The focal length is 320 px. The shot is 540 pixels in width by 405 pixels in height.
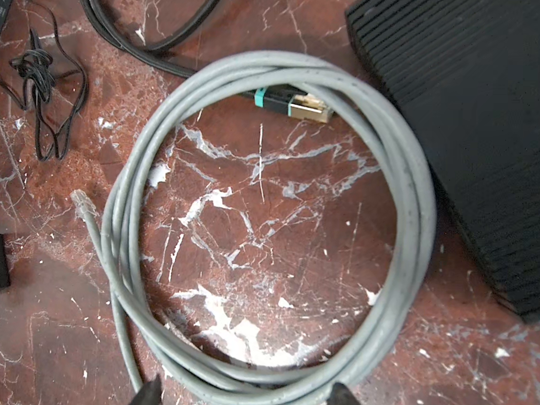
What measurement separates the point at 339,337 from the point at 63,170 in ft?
0.797

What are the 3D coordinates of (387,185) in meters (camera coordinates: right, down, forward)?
(0.057, -0.008, 0.166)

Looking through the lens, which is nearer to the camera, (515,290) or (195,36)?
(515,290)

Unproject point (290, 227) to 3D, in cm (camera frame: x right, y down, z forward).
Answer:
(1.0, 1.4, 18.3)

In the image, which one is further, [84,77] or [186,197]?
[84,77]

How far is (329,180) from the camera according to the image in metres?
0.177

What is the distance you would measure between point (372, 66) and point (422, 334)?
119 mm

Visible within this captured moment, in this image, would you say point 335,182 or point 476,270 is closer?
point 476,270

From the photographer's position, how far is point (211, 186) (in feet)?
0.662

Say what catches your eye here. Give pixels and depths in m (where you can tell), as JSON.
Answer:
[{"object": "grey cable", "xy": [413, 223]}, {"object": "switch", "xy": [509, 135], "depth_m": 0.129}]

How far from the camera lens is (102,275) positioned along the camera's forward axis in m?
0.232

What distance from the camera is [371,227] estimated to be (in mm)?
168

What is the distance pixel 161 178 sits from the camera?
0.216 meters

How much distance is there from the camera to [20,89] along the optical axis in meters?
0.281

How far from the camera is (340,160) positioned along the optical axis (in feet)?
0.574

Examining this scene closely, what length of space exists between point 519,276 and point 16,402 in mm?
376

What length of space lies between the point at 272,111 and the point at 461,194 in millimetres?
104

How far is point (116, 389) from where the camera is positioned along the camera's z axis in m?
0.221
